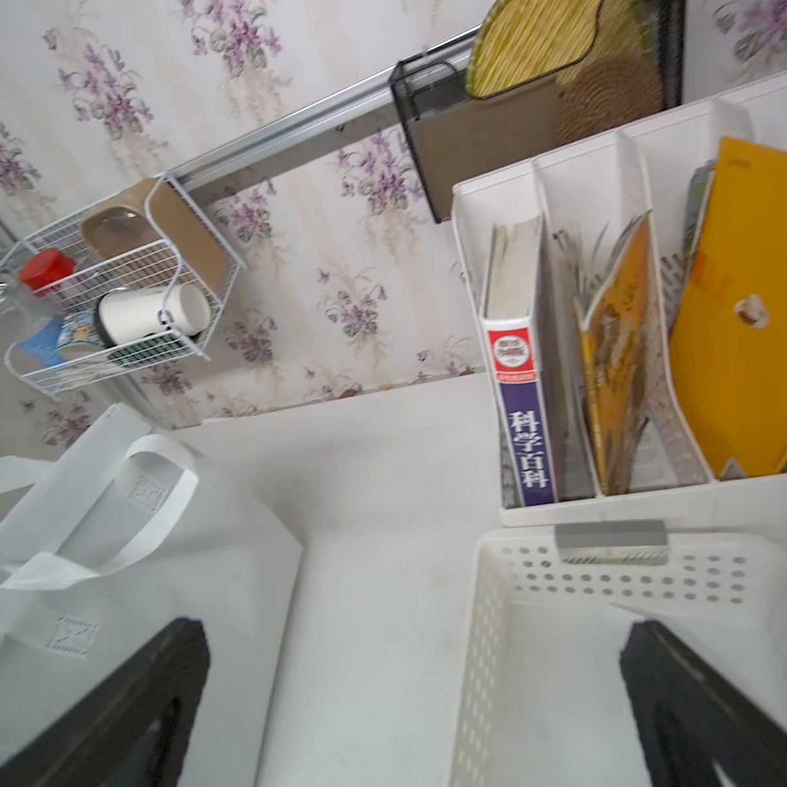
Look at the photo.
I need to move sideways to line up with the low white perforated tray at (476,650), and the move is 5.0 centimeters right.
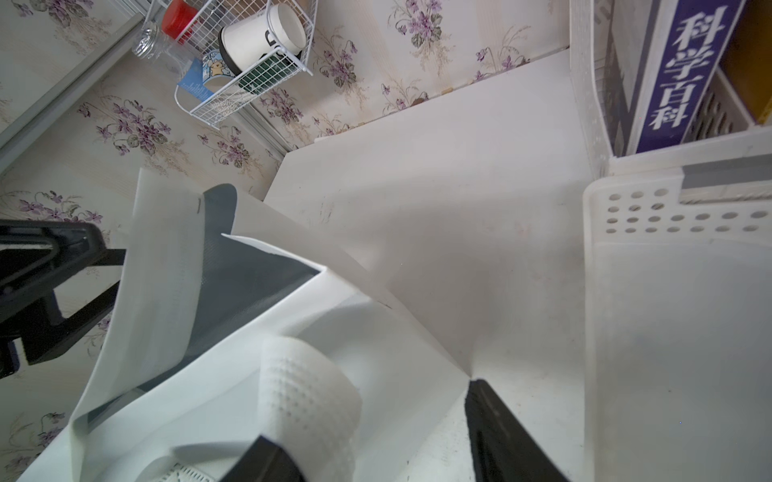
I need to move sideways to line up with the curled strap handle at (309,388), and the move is 2.3 centimeters left.
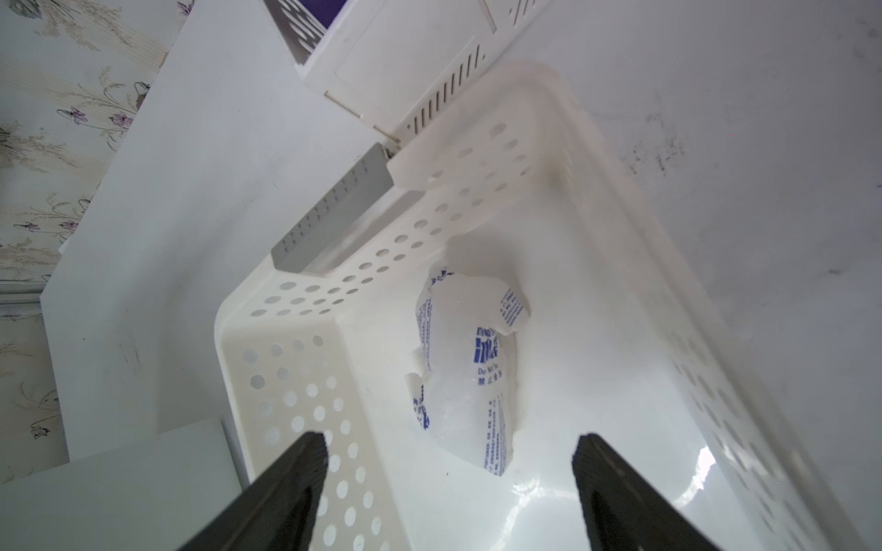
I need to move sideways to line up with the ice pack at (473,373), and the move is 1.4 centimeters right.
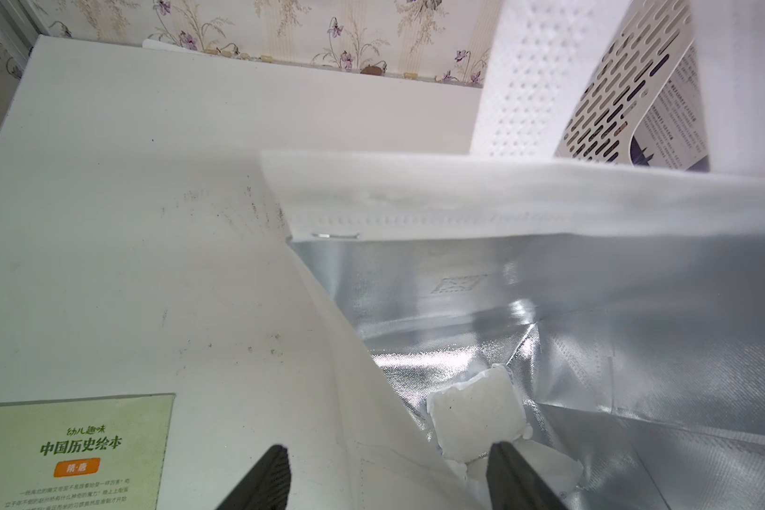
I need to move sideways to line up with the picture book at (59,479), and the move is 26.2 centimeters left.
